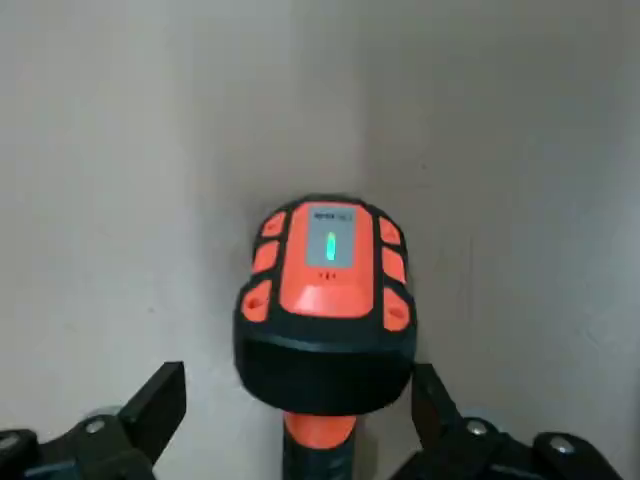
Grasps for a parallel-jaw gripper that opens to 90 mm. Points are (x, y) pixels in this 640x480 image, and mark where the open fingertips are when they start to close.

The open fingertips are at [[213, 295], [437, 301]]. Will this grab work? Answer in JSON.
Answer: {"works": true}

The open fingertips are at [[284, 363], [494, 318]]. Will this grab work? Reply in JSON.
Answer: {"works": false, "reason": "finger_hits_object"}

